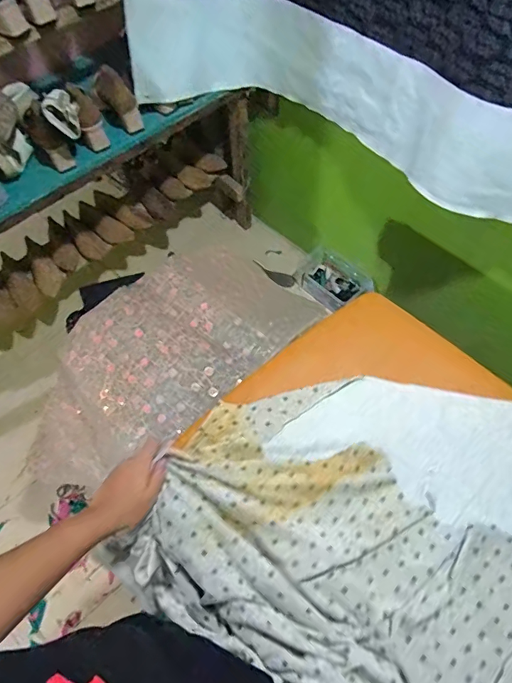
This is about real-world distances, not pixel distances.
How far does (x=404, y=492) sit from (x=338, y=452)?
97 mm

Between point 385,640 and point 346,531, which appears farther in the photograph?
point 346,531

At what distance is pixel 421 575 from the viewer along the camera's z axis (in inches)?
20.94

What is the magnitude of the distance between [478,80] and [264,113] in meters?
0.742

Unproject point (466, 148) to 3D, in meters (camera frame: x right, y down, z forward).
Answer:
(0.395, -0.362, 0.835)

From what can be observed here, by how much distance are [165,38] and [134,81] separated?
0.400ft

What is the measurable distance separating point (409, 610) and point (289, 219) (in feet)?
4.360

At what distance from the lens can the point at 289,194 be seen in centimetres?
154.8

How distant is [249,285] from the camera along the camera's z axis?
980 millimetres

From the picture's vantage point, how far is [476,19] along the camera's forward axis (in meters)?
0.712

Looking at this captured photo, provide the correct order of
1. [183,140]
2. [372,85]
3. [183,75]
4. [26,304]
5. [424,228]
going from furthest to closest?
[183,140], [26,304], [424,228], [183,75], [372,85]

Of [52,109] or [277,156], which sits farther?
[277,156]

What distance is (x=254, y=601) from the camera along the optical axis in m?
0.504

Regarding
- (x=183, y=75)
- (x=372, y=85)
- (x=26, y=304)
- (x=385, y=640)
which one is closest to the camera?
(x=385, y=640)

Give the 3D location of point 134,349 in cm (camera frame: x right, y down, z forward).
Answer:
(-22.4, 1.5, 82.3)

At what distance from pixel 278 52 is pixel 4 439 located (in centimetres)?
134.3

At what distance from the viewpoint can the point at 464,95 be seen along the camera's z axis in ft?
2.539

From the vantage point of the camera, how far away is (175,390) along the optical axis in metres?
0.803

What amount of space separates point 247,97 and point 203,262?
66.9 centimetres

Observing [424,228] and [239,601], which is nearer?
[239,601]

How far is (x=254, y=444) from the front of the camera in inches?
23.92

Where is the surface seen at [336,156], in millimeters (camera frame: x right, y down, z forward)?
(253, -585, 1407)

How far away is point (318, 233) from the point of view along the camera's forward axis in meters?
1.592
